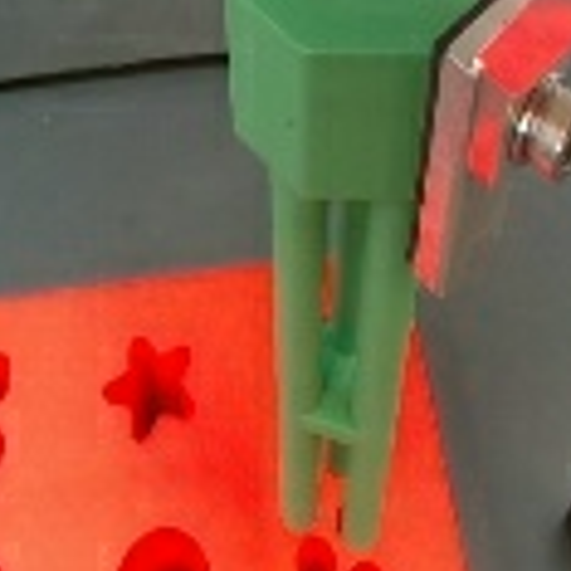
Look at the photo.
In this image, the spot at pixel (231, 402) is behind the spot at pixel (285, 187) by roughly 16.7 cm.
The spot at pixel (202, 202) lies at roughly 43.2 cm from the camera.
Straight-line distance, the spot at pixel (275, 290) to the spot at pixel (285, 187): 2.5 cm.
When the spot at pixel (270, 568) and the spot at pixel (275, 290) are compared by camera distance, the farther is the spot at pixel (270, 568).
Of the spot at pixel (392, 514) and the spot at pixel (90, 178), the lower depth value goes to the spot at pixel (392, 514).
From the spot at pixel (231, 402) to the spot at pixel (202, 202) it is 13.8 cm.
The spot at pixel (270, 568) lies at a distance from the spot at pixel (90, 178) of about 22.6 cm.
